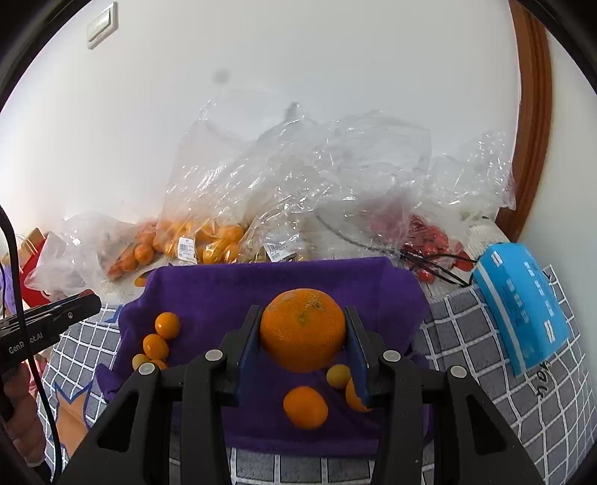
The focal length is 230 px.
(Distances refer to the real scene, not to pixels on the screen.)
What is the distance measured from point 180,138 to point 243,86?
0.459ft

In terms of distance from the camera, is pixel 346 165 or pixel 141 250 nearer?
pixel 346 165

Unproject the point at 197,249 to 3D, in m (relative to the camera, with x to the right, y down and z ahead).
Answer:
(-0.161, -0.006, 0.327)

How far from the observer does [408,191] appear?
21.4cm

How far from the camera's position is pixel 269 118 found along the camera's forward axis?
30.2 centimetres

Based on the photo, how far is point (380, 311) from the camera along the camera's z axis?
23.7cm

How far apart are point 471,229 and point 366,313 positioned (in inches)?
10.22

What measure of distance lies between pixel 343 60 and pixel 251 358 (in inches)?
14.23

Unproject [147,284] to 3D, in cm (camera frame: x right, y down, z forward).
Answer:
(-22.7, 4.4, 28.0)

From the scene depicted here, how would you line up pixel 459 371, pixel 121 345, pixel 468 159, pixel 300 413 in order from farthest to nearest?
pixel 468 159, pixel 121 345, pixel 300 413, pixel 459 371

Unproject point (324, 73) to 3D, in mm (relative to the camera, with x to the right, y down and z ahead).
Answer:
(32, -258, 254)

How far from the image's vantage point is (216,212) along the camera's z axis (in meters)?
0.330

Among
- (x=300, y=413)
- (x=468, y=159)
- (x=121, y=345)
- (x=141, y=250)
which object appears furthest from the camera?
(x=141, y=250)

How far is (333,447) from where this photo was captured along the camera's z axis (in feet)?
0.419

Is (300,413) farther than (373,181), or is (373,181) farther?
(373,181)

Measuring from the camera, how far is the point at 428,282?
0.866 feet

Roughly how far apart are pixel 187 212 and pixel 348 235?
24.9 centimetres

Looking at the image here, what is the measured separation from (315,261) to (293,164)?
0.393ft

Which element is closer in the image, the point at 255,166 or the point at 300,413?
the point at 300,413

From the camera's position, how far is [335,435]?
155 mm

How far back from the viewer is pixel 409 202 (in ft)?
0.748

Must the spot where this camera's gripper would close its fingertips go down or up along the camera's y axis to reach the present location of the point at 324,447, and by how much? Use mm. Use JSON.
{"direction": "down", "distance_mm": 110}

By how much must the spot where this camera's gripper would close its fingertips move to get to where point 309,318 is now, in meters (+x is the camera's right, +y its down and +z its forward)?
(0.002, -0.009, -0.034)

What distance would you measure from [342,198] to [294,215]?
0.211 ft

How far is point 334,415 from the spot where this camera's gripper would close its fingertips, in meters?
0.120

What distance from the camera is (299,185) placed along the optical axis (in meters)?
0.262

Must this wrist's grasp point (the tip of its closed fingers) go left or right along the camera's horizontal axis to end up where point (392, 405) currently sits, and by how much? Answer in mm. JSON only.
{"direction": "right", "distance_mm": 25}
